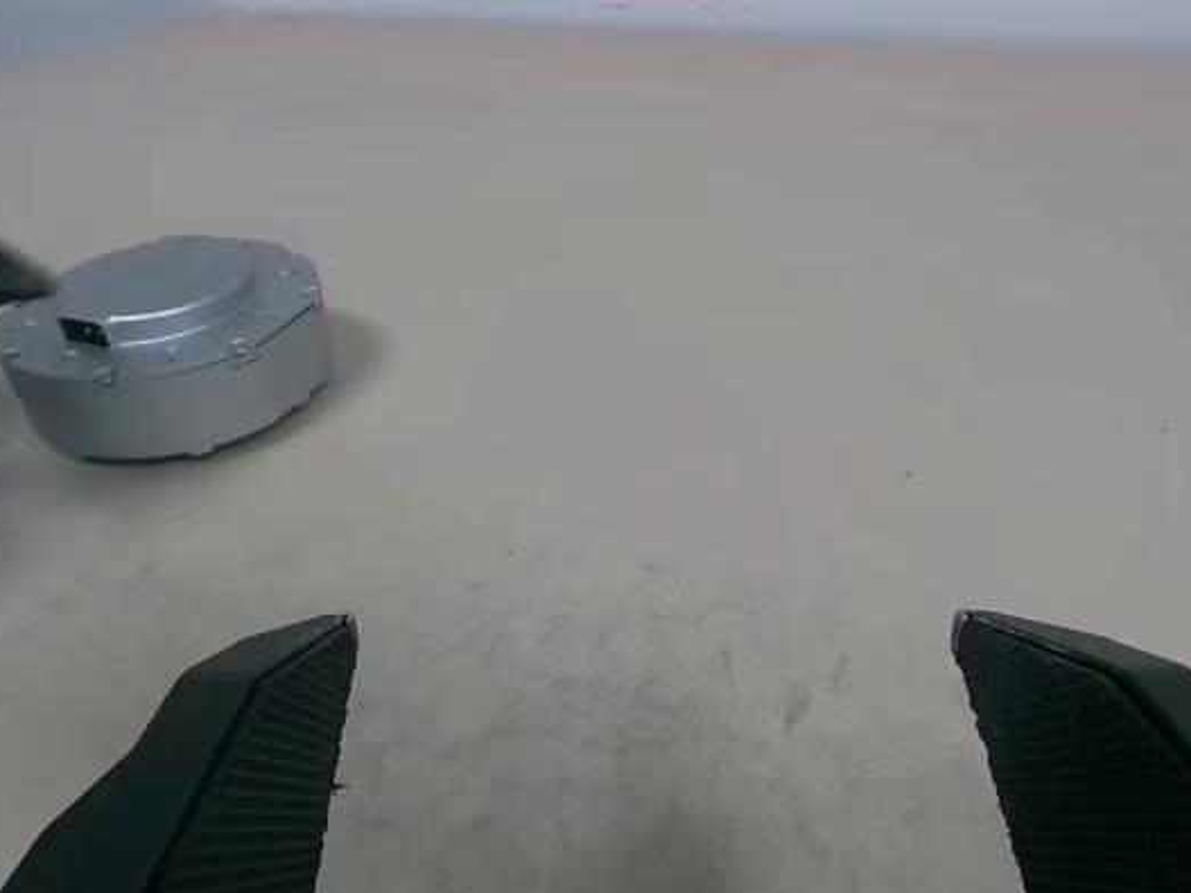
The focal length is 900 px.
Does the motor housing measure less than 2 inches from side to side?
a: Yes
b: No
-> b
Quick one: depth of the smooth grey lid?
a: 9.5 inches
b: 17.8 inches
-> a
